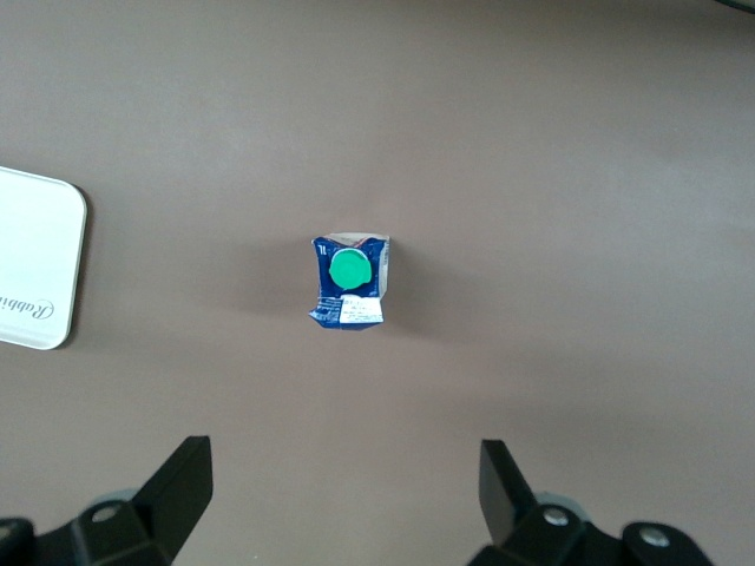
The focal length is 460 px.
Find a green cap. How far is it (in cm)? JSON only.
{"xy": [349, 265], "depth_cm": 37.6}
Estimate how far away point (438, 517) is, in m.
0.62
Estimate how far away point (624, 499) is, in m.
0.61
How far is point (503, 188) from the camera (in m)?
0.56
